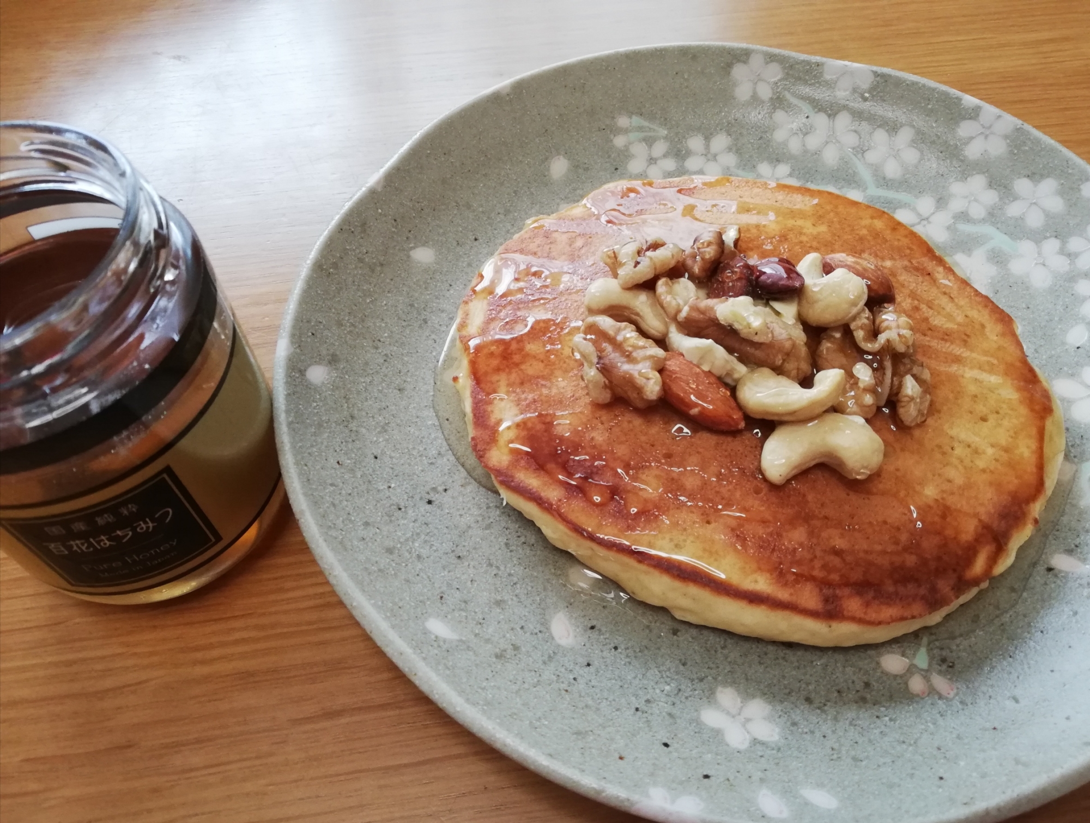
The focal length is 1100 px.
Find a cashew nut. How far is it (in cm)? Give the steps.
Location: (822, 448)
Opposite edges: (761, 453), (883, 443)
Size in pixels = sqrt((883 - 761)^2 + (453 - 443)^2) = 122 px
Physical size: about 2.4 cm
Distance = focal length * physical size / size in pixels = 1100 * 2.4 / 122 = 21.6 cm
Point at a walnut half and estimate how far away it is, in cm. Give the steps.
Location: (743, 345)
Opposite edges: (683, 308), (810, 360)
Size in pixels = sqrt((810 - 683)^2 + (360 - 308)^2) = 137 px
Physical size: about 2.8 cm
Distance = focal length * physical size / size in pixels = 1100 * 2.8 / 137 = 22.5 cm
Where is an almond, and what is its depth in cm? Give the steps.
Location: (698, 394)
Opposite edges: (664, 365), (742, 428)
Size in pixels = sqrt((742 - 664)^2 + (428 - 365)^2) = 100 px
Physical size: about 2.0 cm
Distance = focal length * physical size / size in pixels = 1100 * 2.0 / 100 = 22.0 cm
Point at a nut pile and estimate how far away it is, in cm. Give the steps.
Location: (755, 347)
Opposite edges: (585, 301), (928, 393)
Size in pixels = sqrt((928 - 585)^2 + (393 - 301)^2) = 355 px
Physical size: about 7.3 cm
Distance = focal length * physical size / size in pixels = 1100 * 7.3 / 355 = 22.6 cm
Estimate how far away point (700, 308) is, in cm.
22.5
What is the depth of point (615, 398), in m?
0.228
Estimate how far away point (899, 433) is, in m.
0.225
